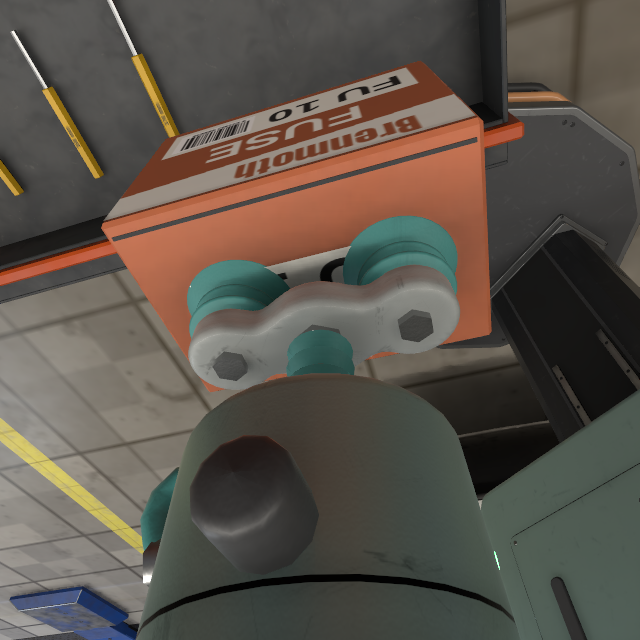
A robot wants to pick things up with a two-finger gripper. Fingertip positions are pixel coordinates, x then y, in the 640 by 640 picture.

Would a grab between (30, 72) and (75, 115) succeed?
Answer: No

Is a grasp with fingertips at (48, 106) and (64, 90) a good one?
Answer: Yes

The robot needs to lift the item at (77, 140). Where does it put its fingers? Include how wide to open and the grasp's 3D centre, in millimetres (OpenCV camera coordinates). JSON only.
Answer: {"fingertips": [[49, 114], [76, 105]], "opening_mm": 34, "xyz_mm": [-278, -227, 481]}

